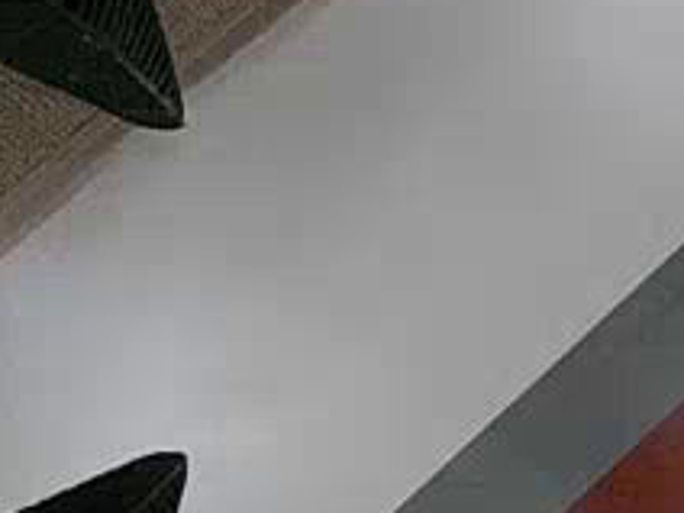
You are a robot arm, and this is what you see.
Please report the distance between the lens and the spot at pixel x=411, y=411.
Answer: 28.7 cm
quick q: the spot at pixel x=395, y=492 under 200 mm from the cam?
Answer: no
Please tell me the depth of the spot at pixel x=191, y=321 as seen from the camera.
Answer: 23.4 cm
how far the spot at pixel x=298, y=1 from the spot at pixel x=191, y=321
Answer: 10.4 cm
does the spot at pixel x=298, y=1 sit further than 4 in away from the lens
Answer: yes
